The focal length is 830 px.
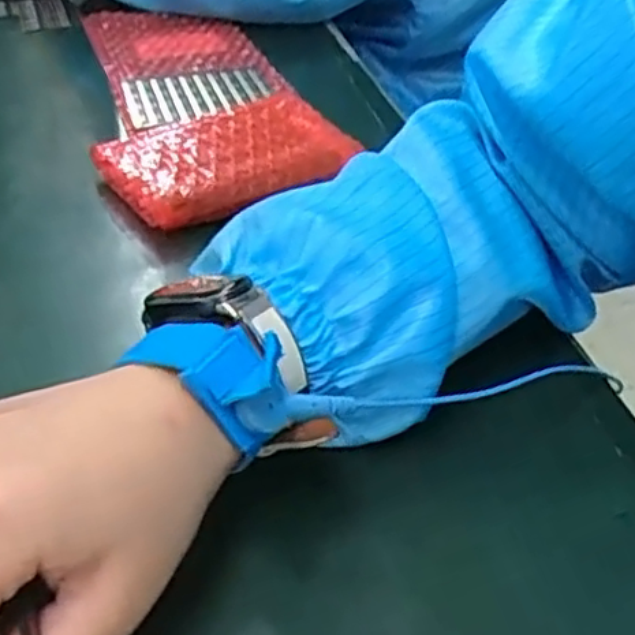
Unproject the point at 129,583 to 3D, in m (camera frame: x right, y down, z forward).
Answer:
(-0.048, 0.068, 0.213)

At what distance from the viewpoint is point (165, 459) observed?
229 millimetres

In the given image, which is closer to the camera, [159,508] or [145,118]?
[159,508]

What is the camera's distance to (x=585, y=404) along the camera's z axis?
0.301 metres

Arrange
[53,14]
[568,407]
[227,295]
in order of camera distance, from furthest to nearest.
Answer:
[53,14], [568,407], [227,295]

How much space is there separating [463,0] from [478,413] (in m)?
0.555

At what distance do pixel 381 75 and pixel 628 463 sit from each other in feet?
1.978

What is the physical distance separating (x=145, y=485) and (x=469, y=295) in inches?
5.29

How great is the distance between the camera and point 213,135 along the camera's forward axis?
1.525ft

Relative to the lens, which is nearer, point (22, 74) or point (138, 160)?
point (138, 160)

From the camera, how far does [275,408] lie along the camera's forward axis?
24.4 centimetres

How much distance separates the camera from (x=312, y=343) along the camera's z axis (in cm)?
26.8

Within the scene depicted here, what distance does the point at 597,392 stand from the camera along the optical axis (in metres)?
0.305

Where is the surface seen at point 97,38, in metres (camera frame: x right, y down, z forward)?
(-0.181, -0.230, 0.680)

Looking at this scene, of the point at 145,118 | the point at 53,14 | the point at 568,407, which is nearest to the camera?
the point at 568,407

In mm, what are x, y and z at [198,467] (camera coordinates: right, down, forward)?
(-33, 42, 231)

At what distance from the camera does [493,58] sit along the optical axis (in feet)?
0.984

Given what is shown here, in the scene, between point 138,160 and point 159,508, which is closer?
point 159,508

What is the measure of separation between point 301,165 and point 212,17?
0.322 meters

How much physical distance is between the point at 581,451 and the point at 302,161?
0.760 ft

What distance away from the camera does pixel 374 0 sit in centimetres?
75.5

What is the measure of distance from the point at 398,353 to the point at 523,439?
0.057m

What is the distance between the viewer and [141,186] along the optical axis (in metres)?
0.429
